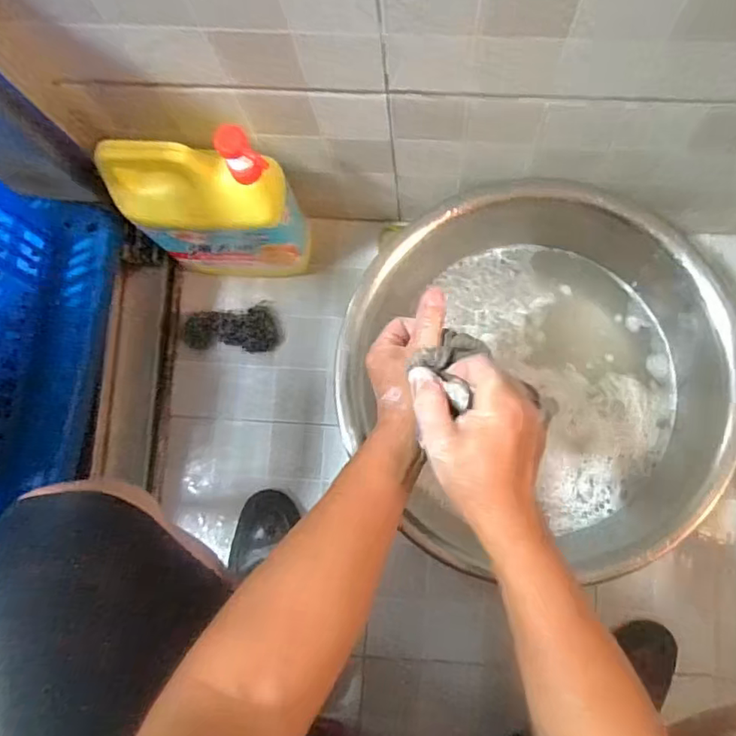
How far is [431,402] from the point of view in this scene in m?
0.437

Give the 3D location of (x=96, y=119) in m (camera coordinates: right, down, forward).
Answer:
(-0.291, -0.267, 0.660)

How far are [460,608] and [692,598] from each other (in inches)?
11.97

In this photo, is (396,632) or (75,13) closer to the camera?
(75,13)

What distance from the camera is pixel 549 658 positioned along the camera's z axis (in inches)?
14.23

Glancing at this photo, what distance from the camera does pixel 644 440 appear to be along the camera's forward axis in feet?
2.303

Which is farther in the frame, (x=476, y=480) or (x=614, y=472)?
(x=614, y=472)

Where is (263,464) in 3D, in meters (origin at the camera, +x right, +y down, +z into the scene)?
(-0.141, 0.135, 0.797)

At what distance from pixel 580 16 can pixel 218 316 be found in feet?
1.840

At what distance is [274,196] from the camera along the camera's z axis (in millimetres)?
642

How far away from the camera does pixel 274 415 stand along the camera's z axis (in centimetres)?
80.6

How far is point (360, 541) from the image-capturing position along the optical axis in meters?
0.416

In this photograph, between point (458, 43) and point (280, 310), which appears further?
point (280, 310)

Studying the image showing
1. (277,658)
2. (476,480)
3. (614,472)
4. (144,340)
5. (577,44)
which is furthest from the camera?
(144,340)

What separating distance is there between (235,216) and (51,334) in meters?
0.245

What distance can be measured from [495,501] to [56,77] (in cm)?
57.9

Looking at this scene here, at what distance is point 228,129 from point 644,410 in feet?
1.886

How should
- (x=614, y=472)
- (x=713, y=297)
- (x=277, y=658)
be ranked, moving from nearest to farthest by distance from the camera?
1. (x=277, y=658)
2. (x=713, y=297)
3. (x=614, y=472)

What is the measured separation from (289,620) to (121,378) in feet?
1.717

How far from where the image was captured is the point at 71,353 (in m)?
0.671

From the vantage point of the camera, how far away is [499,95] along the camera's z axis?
0.548 metres

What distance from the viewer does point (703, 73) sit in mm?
490

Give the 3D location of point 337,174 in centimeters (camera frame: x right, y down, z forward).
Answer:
(-3.3, -22.7, 69.5)
